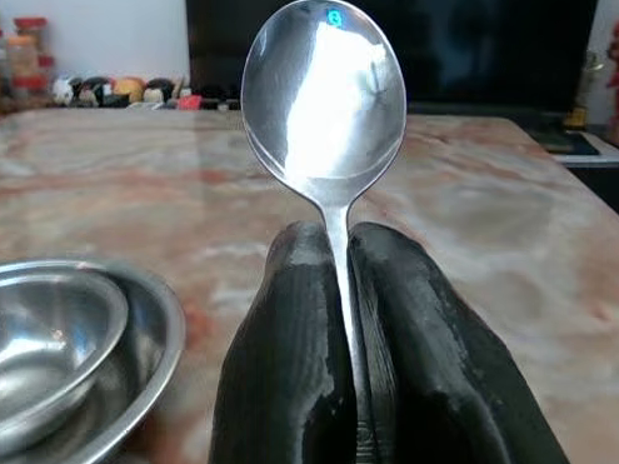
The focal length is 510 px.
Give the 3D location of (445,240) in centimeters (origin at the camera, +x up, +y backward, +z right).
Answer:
(-0.7, -41.4, 10.9)

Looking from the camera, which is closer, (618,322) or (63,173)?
(618,322)

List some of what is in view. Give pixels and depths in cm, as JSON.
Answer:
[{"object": "spoon", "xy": [324, 98], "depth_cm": 12.1}]

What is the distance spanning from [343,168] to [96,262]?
0.201m

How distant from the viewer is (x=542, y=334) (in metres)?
0.307

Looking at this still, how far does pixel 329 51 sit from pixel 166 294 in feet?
0.554

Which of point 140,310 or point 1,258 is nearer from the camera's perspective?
point 140,310

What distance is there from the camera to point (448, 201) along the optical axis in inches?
19.43

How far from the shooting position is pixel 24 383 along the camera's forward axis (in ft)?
0.763

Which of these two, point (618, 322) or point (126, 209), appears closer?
point (618, 322)

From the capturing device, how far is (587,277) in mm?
368

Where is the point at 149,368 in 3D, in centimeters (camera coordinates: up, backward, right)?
(-5.9, -21.9, -7.0)

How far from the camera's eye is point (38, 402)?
0.189 m

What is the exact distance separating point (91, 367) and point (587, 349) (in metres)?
0.262

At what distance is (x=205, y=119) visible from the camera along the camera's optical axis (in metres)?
0.838

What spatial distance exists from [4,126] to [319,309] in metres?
0.918

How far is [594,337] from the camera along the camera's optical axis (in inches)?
12.06

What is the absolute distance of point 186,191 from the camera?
0.509 meters
